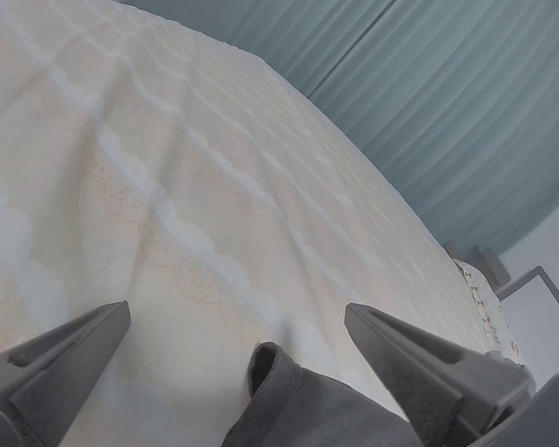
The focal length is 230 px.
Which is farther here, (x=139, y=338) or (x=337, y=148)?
(x=337, y=148)

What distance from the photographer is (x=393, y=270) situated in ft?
1.045

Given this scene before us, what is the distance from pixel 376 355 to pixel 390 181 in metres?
1.448

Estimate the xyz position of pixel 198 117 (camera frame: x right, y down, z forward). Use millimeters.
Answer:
(-74, -99, 198)

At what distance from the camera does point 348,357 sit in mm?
154

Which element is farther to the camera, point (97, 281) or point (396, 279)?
point (396, 279)

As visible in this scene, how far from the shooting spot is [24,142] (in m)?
0.068

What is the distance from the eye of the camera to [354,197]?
0.391m

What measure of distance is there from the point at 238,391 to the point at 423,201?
1574 mm

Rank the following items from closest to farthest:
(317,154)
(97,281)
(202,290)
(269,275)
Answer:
(97,281)
(202,290)
(269,275)
(317,154)

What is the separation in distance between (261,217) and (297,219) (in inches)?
1.85

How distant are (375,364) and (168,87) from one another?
26.3cm

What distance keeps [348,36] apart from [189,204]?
1358 millimetres

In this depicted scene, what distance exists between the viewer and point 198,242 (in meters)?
0.122

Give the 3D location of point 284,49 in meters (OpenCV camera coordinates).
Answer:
(0.061, -0.951, 1.099)

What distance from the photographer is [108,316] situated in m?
0.065

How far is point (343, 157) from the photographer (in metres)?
0.551

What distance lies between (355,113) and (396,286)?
116.3cm

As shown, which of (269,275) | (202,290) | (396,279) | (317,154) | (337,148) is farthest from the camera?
(337,148)

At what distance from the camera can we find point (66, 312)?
0.194 feet

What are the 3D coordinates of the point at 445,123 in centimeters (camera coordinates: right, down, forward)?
(93.4, -51.2, 111.4)

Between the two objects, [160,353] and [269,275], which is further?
[269,275]

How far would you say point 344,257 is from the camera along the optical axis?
0.234m
